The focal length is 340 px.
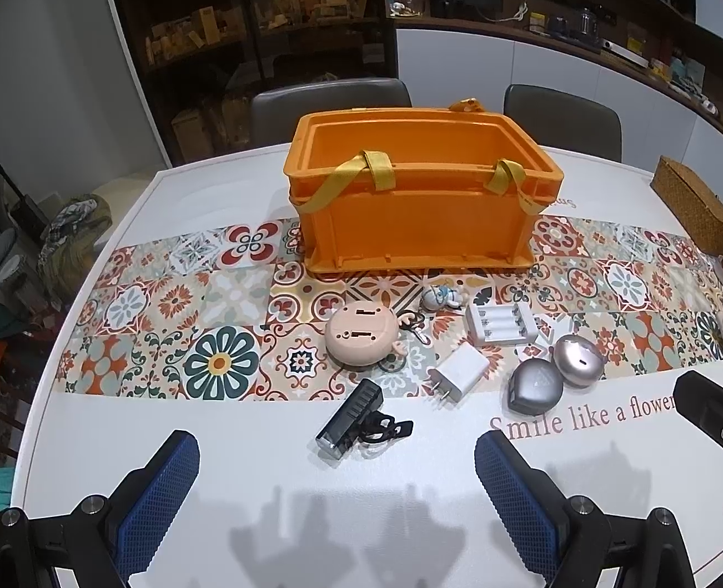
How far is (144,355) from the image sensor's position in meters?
0.36

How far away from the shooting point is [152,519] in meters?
0.06

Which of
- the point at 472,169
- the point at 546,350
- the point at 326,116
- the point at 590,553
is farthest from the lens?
the point at 326,116

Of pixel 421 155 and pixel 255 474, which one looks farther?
pixel 421 155

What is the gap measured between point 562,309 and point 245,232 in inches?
17.94

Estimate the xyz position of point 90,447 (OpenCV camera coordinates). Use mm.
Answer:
(-314, 168, 273)

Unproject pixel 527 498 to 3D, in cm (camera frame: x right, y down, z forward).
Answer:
(4.5, 5.2, 7.0)

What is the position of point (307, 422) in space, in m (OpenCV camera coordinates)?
(-0.050, 0.118, 0.299)

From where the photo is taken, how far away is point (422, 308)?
0.38m

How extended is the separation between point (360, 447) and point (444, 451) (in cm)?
7.7

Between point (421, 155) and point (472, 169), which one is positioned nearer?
point (472, 169)

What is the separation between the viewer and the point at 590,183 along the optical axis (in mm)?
586

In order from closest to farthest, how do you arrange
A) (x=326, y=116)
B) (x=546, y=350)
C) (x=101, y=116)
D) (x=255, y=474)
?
(x=255, y=474) < (x=546, y=350) < (x=326, y=116) < (x=101, y=116)

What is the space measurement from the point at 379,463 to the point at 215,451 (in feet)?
0.51

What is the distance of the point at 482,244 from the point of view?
39.5 centimetres

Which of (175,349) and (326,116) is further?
(326,116)

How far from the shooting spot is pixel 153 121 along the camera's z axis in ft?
3.13

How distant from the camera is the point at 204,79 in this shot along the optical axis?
1.17m

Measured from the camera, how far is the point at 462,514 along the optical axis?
0.24 meters

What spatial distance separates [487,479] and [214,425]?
28.3 centimetres

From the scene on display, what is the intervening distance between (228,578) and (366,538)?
0.13 metres

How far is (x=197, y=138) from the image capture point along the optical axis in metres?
1.13

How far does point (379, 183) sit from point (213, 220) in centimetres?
34.0
